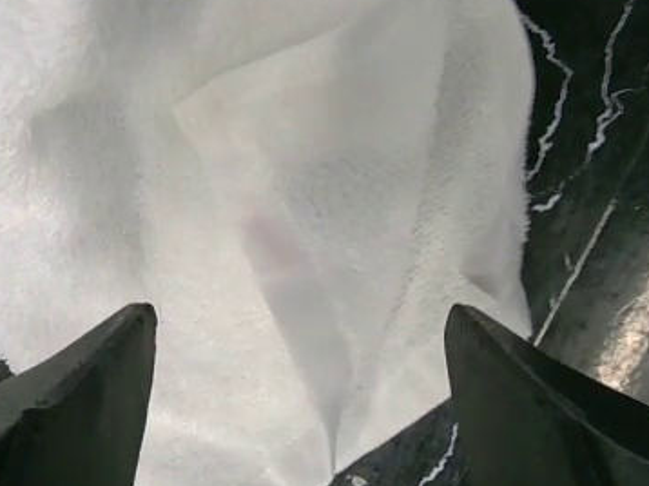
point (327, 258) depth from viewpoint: 202 millimeters
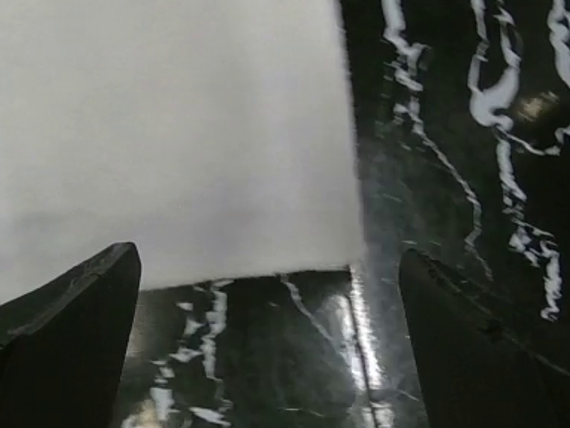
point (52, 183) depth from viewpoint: 223 millimeters
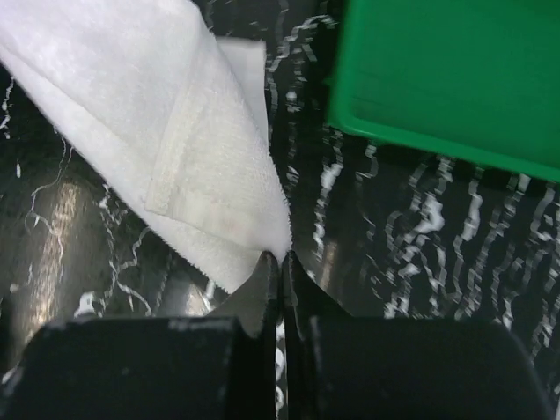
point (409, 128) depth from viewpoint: 353 millimeters
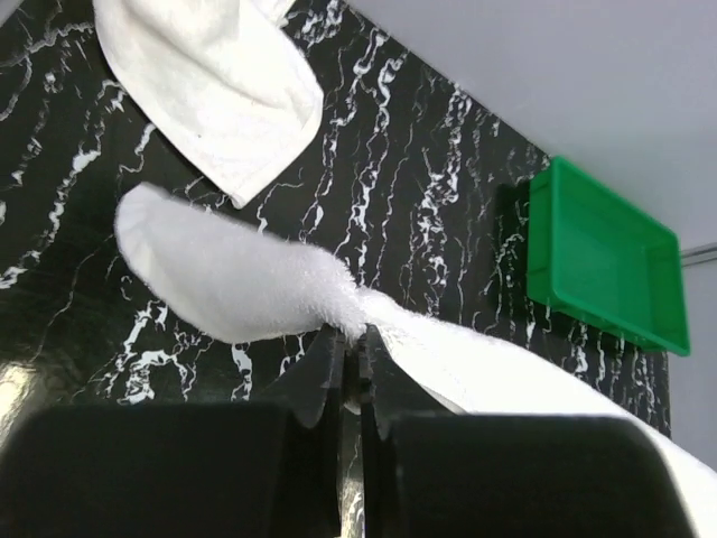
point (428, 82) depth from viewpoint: 676 millimeters
